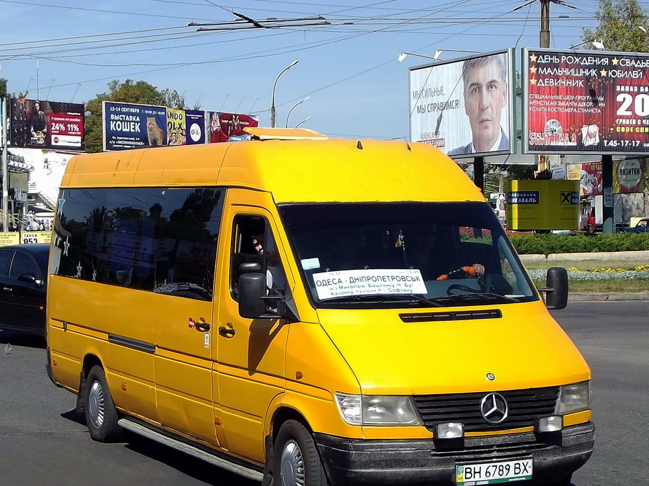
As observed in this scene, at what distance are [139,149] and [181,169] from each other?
122cm

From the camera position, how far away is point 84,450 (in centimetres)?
869

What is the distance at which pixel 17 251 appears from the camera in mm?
16188

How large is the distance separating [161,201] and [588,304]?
15368mm

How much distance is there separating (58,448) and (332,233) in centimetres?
369

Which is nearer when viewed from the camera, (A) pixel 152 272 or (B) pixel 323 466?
(B) pixel 323 466

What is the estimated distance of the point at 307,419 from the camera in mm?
5907

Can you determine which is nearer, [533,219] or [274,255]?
[274,255]

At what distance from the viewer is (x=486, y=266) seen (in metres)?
6.81

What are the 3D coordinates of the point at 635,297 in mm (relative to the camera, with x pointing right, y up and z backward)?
(6916, -1203, -22435)

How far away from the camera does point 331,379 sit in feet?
18.8

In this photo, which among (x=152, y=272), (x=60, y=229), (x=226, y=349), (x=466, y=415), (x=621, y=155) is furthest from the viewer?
(x=621, y=155)

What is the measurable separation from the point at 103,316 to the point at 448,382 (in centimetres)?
414

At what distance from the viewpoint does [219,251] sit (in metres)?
7.09

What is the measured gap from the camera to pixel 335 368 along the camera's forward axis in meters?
5.70

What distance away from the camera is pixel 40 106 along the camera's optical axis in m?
75.2

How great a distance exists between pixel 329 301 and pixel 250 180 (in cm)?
124

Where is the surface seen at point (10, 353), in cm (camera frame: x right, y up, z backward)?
(-478, -168, -1526)

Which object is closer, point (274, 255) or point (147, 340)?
point (274, 255)

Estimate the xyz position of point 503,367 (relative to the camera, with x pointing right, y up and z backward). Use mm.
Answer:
(1033, -721, -5825)

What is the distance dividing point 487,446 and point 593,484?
6.04 ft

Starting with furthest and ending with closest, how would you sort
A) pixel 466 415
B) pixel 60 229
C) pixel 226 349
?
pixel 60 229 → pixel 226 349 → pixel 466 415

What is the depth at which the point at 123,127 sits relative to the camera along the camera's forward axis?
2777 inches
